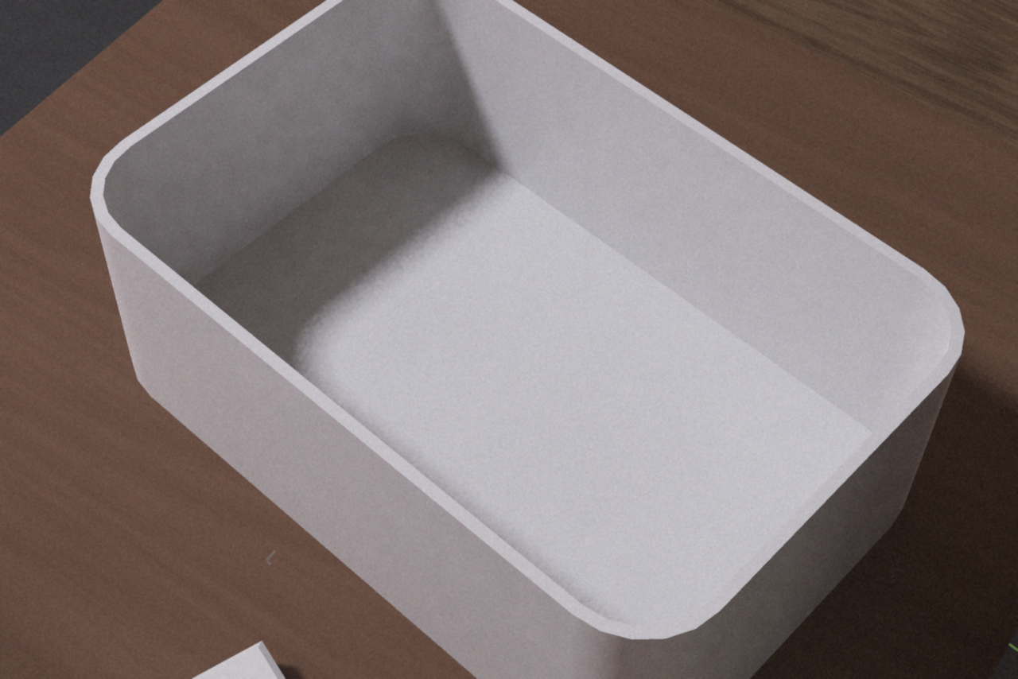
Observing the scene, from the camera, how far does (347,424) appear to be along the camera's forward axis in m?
0.430

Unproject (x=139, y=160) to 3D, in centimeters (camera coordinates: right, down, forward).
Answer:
(-10.1, -4.9, 48.9)

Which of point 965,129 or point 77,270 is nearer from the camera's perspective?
point 77,270

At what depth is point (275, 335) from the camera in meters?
0.534

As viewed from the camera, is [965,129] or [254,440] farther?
[965,129]

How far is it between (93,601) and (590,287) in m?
0.175

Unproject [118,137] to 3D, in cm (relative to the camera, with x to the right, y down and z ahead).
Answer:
(-12.8, -6.6, 58.4)

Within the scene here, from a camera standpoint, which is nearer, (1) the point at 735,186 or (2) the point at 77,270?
(1) the point at 735,186

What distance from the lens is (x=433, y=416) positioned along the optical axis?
518 mm

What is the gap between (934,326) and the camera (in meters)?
0.463

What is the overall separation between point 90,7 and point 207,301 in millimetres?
1535

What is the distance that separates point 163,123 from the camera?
1.601 ft

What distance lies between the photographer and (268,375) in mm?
445

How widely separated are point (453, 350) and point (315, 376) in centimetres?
4.2

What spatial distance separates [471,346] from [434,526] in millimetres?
114

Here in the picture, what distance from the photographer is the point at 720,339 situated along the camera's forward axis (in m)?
0.536

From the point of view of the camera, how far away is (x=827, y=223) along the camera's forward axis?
474 mm

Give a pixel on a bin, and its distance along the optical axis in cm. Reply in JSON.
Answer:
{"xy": [524, 339], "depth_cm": 53.5}
